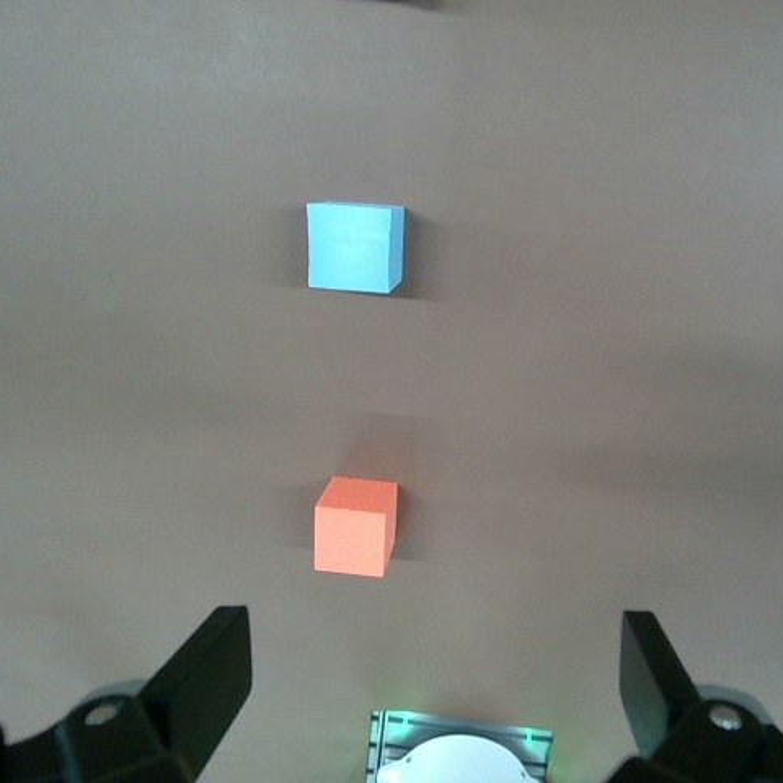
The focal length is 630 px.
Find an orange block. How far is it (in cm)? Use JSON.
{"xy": [354, 521], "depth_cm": 52.9}
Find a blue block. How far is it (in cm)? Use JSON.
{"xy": [354, 237], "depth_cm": 45.1}
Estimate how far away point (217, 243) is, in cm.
51.5
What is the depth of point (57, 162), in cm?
49.7
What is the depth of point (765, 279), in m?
0.51
